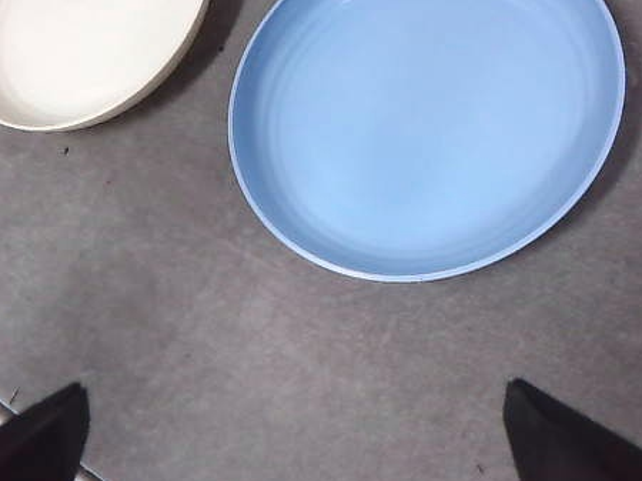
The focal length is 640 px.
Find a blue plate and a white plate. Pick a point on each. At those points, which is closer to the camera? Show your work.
Blue plate: pixel (430, 89), depth ≈ 34.9 cm
White plate: pixel (77, 13), depth ≈ 44.4 cm
Compare the depths: 34.9 < 44.4
Answer: blue plate
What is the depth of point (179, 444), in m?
0.34
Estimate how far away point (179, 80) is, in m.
0.41
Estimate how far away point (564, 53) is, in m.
0.33
